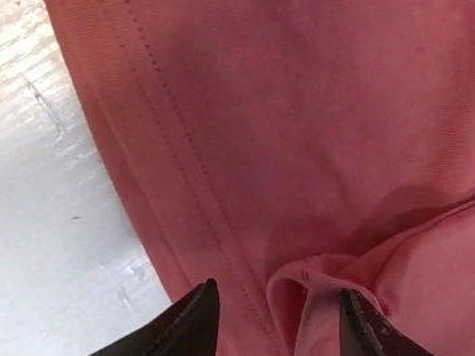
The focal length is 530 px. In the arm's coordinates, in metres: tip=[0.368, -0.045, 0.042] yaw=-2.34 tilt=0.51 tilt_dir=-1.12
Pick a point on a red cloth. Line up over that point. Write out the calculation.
Red cloth: pixel (456, 115)
Where the gripper would land: (266, 255)
Gap right in the image: about 0.062 m
Gap up in the image: about 0.045 m
Image right, in the arm's axes = (cos(yaw), sin(yaw)) = (cos(-2.34), sin(-2.34)) = (-0.696, -0.718)
Image up, in the arm's axes = (-sin(yaw), cos(yaw)) = (0.718, -0.696)
Move = gap right * image right + gap up * image up = 0.062 * (-0.696, -0.718) + 0.045 * (0.718, -0.696) = (-0.011, -0.076) m
Goal = tip + move = (0.368, -0.045) + (-0.011, -0.076) = (0.357, -0.121) m
Length of the move = sqrt((-0.011)^2 + (-0.076)^2) = 0.077 m
Already lined up (within 0.02 m)? 0.077 >= 0.02, so no
